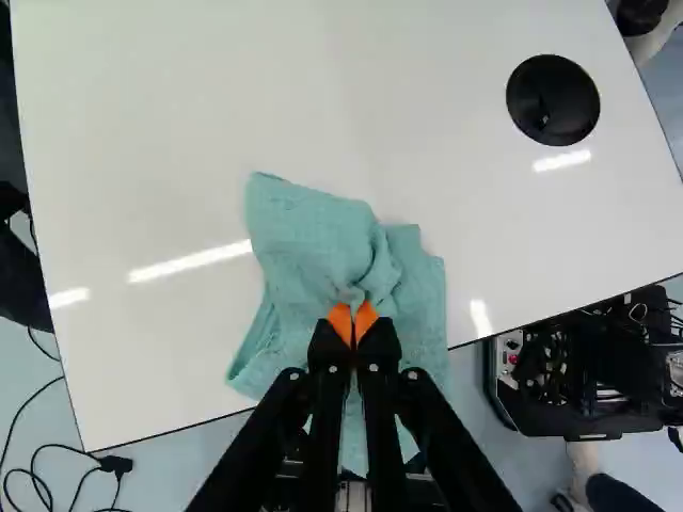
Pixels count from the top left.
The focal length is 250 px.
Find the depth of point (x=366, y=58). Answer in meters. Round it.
Approximately 0.23m.
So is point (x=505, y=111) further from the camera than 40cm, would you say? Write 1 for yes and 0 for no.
0
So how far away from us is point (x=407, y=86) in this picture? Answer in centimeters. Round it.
I'd estimate 23cm.
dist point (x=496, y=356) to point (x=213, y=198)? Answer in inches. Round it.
Approximately 38in.
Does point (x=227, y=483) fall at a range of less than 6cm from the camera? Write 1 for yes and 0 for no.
0
